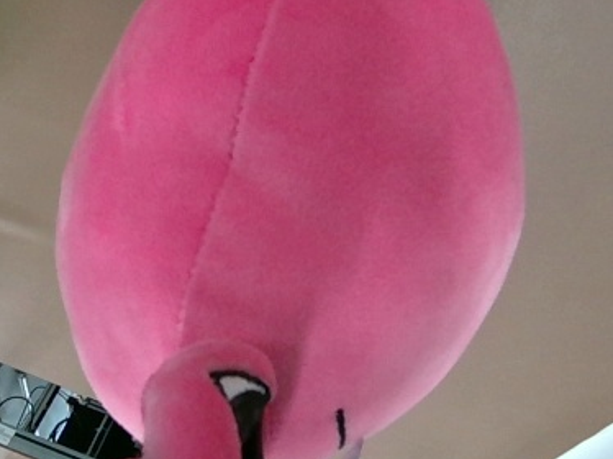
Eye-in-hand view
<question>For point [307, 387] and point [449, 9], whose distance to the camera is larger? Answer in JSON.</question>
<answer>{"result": "point [449, 9]"}</answer>
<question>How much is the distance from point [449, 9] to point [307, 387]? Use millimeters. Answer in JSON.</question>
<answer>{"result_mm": 105}</answer>
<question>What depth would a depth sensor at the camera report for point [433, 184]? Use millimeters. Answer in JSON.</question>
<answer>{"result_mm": 158}</answer>
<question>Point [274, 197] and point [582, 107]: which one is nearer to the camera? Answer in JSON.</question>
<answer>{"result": "point [274, 197]"}</answer>
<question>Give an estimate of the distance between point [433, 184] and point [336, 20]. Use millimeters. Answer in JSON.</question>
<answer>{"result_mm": 47}</answer>
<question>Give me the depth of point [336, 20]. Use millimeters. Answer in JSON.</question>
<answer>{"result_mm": 159}</answer>
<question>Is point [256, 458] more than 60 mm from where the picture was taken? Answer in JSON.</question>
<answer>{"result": true}</answer>
